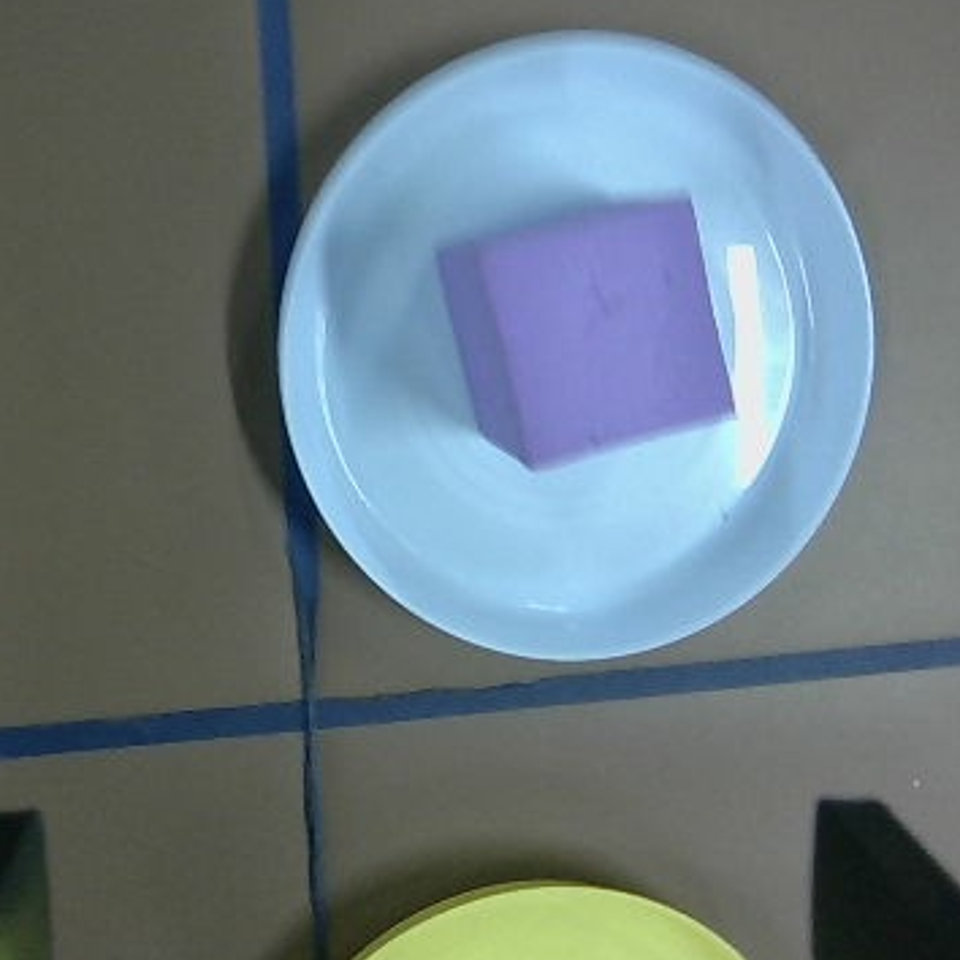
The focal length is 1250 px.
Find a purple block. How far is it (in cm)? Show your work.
Location: (578, 310)
Edges: (465, 363), (710, 303)
Apparent span = √((710 - 465)² + (363 - 303)²) = 252 px
Actual span ≈ 7.2 cm
Depth = focal length · actual span / apparent span = 1250 · 7.2 / 252 = 35.7 cm
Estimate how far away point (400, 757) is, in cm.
40.6
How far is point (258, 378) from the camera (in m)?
0.387
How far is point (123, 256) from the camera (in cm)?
37.7
